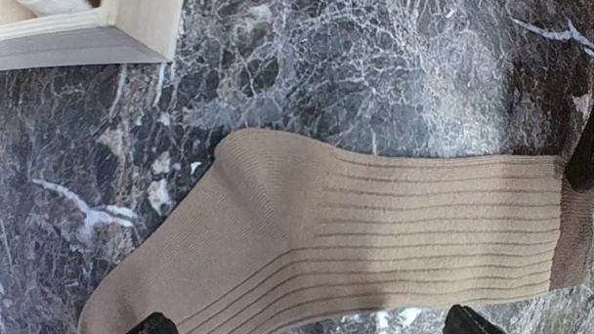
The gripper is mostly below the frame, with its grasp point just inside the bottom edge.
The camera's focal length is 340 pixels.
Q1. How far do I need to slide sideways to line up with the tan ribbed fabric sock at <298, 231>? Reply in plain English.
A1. For the tan ribbed fabric sock at <298, 231>: 0.2 inches to the left.

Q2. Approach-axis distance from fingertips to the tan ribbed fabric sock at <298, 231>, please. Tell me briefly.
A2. That'd be 2.1 inches.

